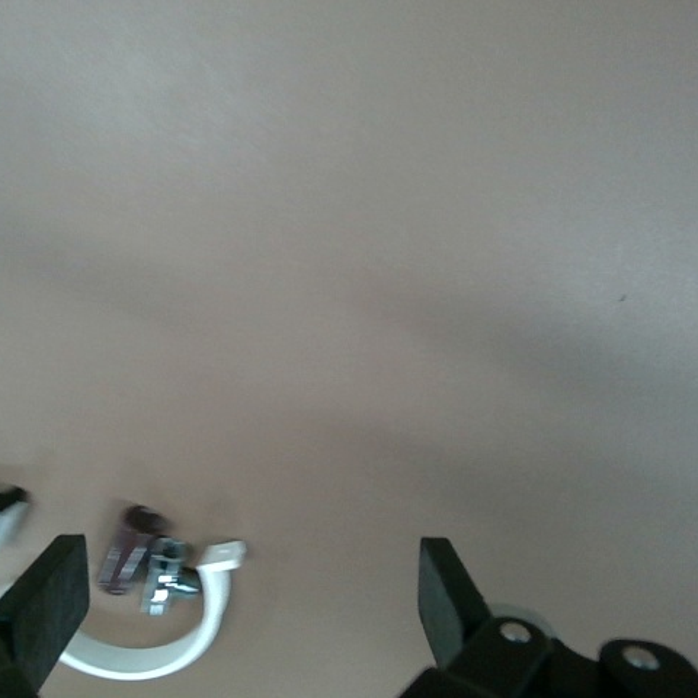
Q1. Distance from the jaw tips to the white curved clip seen at (x=160, y=656) along the approach axis? Reply in plain English.
A1. About 0.254 meters, forward only.

Q2. Left of the end effector or right of it, where's the white curved clip seen at (x=160, y=656)? Reply in plain English.
A2. Left.

Q3. From the hand camera, give the white curved clip seen at (x=160, y=656)'s vertical offset from the gripper centerline. Reply in plain English.
A3. The white curved clip seen at (x=160, y=656) is 0.195 meters down.

